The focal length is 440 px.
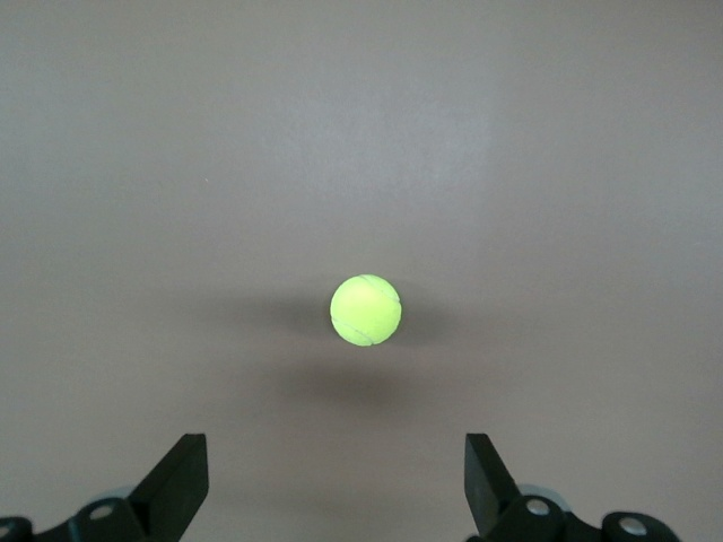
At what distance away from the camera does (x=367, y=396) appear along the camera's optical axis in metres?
0.455

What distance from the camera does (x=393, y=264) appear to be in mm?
438

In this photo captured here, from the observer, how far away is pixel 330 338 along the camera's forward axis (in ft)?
1.469

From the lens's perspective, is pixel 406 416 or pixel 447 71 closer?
pixel 447 71

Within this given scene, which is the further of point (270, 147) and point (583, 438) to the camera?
point (583, 438)

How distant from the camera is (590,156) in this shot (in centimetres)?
42.3

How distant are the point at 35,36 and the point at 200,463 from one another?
467mm

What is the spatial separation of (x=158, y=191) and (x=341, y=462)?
0.335 m

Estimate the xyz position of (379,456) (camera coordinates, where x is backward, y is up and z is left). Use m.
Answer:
(-0.463, -0.192, -0.015)

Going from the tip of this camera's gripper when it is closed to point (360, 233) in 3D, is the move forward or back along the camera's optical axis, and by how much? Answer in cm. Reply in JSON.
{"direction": "forward", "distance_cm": 26.9}

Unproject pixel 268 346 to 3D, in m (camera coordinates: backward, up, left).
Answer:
(-0.448, -0.072, 0.099)

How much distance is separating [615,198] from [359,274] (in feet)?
0.863

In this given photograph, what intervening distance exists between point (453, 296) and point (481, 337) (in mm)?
52

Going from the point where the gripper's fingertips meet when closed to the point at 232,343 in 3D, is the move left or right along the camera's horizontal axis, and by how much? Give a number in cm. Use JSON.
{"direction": "left", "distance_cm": 12.6}

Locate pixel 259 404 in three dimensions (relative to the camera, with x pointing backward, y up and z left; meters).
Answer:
(-0.456, -0.135, 0.110)

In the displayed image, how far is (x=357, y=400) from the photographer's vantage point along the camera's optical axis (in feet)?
1.495

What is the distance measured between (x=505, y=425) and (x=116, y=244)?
0.439m

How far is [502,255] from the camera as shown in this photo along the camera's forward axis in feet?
1.430

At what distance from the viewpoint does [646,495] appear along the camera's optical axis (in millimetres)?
468

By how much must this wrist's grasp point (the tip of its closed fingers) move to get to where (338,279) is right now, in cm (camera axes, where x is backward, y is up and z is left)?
(-27.5, 5.9, 1.6)

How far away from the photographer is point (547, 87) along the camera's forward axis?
16.33 inches

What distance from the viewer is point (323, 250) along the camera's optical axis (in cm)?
43.6

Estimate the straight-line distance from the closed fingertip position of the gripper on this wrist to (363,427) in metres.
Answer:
0.311

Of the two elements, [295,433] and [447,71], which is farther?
[295,433]

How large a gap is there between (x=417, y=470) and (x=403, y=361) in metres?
0.121
